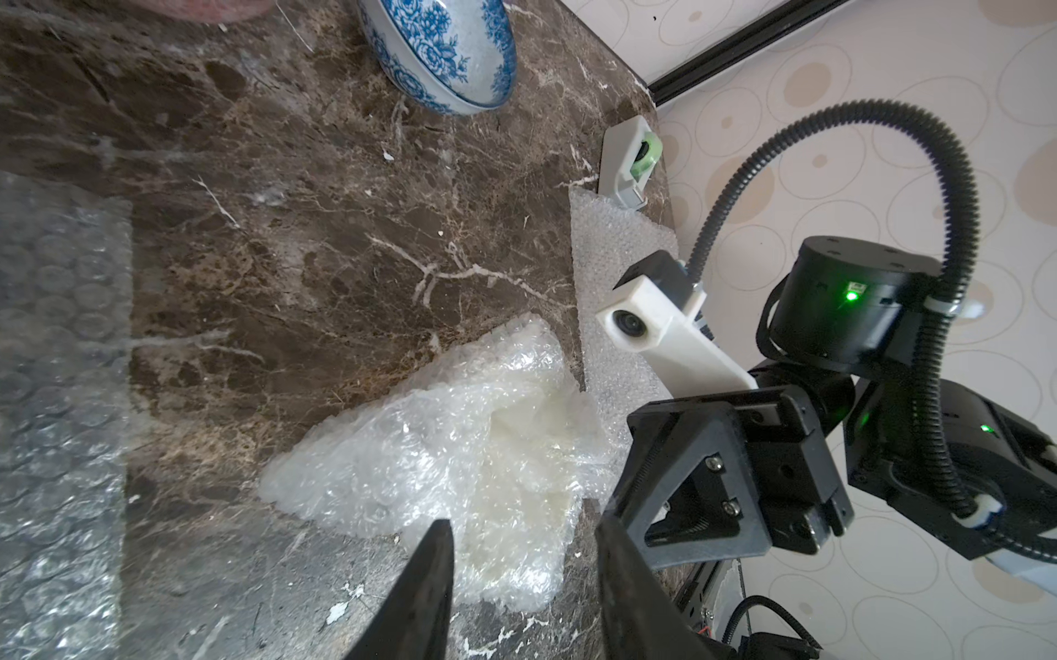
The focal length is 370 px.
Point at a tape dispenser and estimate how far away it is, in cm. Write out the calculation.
Position in the image: (630, 166)
Edge pixels: (625, 207), (635, 116)
Size in pixels = √((635 − 625)² + (207 − 116)²) = 92 px
Physical size ≈ 11.1 cm
Distance from the camera = focal length × physical size / size in pixels = 370 × 11.1 / 92 = 44.6 cm
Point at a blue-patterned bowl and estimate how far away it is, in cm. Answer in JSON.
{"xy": [440, 51], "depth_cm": 27.5}
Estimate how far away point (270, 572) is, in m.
0.17
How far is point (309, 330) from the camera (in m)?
0.20
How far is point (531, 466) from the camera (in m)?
0.22
